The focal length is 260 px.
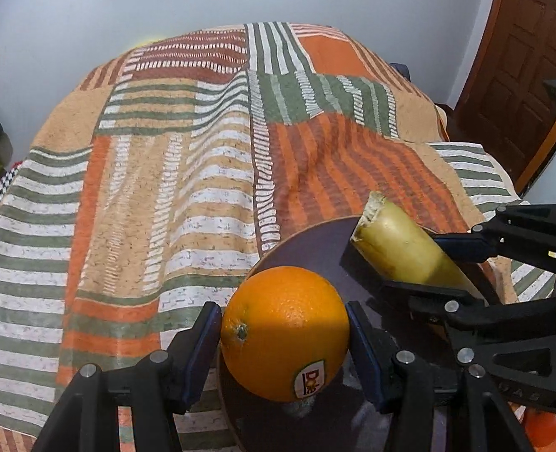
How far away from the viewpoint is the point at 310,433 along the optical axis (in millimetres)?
102

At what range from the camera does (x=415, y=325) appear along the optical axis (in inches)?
5.45

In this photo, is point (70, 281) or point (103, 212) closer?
point (70, 281)

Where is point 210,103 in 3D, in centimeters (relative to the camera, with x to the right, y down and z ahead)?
(-8.6, -15.7, 29.3)

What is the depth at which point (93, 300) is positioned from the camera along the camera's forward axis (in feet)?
0.453

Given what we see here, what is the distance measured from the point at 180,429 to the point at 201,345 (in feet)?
0.245

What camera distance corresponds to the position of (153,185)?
0.214 meters

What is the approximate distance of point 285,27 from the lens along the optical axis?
17.29 inches

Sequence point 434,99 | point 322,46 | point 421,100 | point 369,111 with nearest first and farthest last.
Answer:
point 369,111
point 421,100
point 322,46
point 434,99

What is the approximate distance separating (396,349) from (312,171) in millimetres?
174

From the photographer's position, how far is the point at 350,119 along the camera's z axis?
27.6 centimetres

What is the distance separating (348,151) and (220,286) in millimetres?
192

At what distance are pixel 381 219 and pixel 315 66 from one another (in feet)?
1.077

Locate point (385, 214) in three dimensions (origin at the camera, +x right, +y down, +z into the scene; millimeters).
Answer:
(59, -7, 132)

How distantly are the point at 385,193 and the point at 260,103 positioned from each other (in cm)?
18.0

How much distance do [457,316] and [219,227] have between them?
0.489 ft

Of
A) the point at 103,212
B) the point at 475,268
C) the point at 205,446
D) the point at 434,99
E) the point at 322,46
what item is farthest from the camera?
the point at 434,99

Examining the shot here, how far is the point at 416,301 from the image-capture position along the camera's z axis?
0.364 ft

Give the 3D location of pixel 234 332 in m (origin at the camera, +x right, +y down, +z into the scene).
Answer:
(-0.017, 0.042, 0.094)

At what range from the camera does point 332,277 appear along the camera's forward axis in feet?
0.518

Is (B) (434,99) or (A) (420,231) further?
(B) (434,99)

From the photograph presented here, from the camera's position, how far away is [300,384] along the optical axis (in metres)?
0.081

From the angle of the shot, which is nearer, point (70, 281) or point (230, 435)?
point (230, 435)
